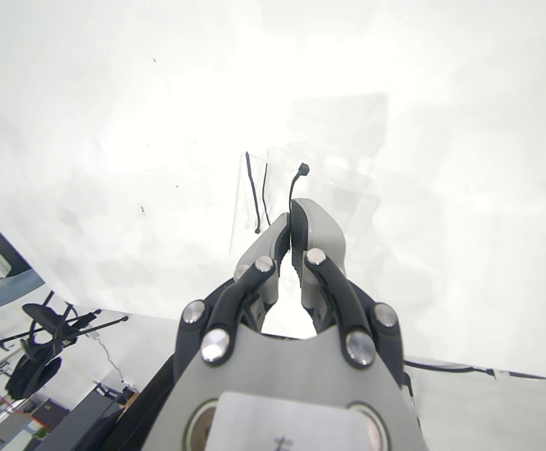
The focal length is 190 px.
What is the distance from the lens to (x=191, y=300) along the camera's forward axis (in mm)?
296

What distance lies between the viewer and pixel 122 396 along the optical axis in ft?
11.355

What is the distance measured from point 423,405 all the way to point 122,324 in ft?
10.010

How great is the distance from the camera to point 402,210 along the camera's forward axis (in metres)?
0.148

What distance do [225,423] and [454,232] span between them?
174 mm

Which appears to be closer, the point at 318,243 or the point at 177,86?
the point at 318,243

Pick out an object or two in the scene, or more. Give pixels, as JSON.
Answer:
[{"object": "clear plastic pouch", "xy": [341, 188]}, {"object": "black zip tie", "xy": [303, 170]}]

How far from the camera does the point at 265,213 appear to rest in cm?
18.7

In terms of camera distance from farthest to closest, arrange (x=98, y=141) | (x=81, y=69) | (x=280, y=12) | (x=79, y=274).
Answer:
1. (x=79, y=274)
2. (x=98, y=141)
3. (x=81, y=69)
4. (x=280, y=12)

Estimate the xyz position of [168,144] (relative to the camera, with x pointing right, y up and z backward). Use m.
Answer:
(-0.120, 0.066, -0.188)

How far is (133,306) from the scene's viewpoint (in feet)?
1.201

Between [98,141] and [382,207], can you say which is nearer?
[382,207]

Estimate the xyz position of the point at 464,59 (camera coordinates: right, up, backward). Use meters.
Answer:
(0.097, 0.084, -0.105)

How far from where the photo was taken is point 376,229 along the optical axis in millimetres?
160

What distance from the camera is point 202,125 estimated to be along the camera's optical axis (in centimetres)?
16.9

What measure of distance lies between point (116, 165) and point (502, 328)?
418 millimetres

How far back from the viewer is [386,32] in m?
0.110

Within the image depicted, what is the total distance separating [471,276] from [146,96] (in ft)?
1.047
